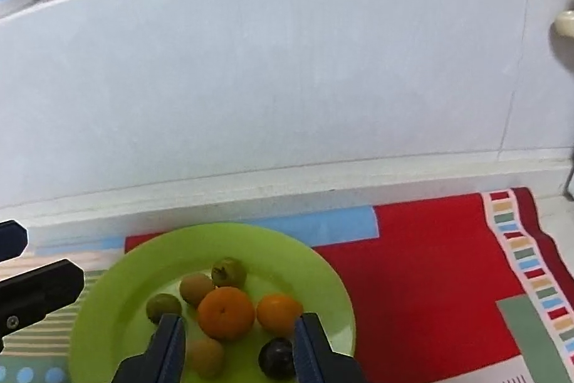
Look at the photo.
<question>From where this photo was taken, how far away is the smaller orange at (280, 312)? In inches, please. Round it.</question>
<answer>11 inches</answer>
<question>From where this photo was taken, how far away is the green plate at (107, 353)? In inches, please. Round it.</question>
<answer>11 inches</answer>
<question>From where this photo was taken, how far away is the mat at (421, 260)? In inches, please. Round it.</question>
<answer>13 inches</answer>
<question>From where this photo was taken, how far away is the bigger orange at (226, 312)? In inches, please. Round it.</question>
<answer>10 inches</answer>
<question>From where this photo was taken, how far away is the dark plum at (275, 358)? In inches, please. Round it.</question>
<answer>10 inches</answer>
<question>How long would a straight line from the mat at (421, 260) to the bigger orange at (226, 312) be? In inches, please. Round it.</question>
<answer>7 inches</answer>
